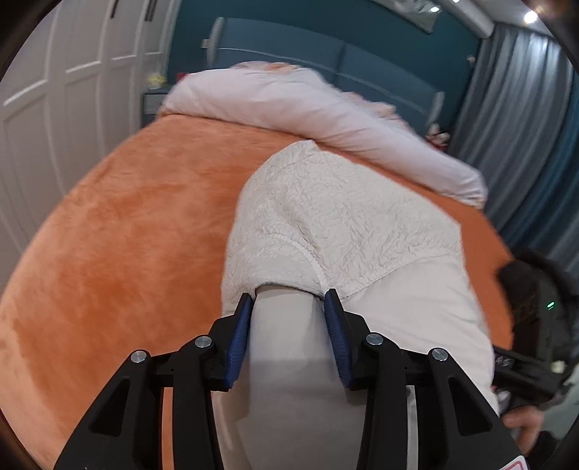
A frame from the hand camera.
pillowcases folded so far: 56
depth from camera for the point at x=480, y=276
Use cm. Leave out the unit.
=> 49.3
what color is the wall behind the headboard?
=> The wall behind the headboard is teal.
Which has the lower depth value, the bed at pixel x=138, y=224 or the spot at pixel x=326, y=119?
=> bed
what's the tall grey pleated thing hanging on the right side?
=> a curtain
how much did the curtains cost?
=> can't tell from the photo
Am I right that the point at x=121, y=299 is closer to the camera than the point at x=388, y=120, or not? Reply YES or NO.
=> YES
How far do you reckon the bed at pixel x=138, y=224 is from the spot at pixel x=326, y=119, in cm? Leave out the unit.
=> 71.0
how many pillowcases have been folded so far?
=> 56 pillowcases have been folded so far.
